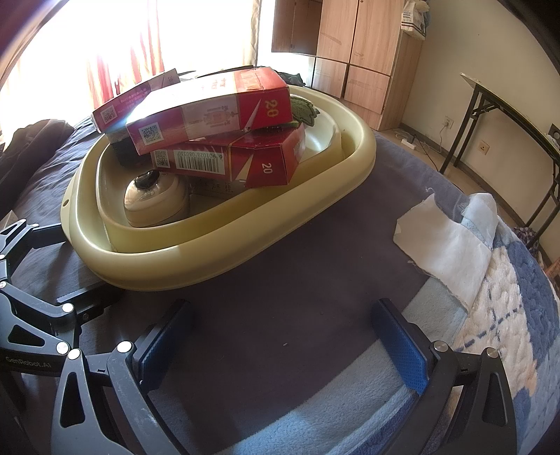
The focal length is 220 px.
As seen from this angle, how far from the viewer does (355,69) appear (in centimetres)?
102.9

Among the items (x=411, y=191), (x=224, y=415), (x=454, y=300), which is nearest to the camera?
(x=224, y=415)

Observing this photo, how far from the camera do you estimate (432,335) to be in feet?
0.305

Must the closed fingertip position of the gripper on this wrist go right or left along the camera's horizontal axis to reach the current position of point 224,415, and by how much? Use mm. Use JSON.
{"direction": "left", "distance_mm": 25}

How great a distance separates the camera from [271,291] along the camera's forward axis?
11.4cm

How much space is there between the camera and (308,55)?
1.197 m

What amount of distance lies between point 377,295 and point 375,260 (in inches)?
0.91

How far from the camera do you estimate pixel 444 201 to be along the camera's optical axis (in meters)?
0.161

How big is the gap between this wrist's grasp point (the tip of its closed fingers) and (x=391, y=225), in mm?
95

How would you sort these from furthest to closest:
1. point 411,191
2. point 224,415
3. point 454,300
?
point 411,191 → point 454,300 → point 224,415

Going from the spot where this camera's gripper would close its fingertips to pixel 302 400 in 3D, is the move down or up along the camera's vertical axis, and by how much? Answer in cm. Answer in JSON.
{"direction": "down", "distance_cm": 3.6}

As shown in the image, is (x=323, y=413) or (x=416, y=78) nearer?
(x=323, y=413)

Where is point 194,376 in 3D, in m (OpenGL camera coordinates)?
(-0.040, -0.065, -0.083)

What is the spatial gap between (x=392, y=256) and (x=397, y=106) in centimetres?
164.0

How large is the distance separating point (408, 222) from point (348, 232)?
5.4 centimetres

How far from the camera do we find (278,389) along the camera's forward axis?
3.23 inches

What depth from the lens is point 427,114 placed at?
1165 millimetres

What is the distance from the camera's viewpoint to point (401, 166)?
0.183 meters

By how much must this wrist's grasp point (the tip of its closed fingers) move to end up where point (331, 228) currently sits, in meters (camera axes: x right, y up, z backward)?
(0.035, 0.044, -0.012)

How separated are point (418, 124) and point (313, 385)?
190.8 centimetres

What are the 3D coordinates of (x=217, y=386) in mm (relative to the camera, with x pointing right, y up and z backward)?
(-28, -67, -81)

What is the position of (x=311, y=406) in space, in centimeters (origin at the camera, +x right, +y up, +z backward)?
(1.5, -7.5, -7.6)

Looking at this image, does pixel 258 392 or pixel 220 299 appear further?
pixel 220 299

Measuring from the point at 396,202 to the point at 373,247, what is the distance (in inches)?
2.12

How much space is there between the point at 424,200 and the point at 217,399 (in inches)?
8.14

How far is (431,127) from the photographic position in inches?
47.40
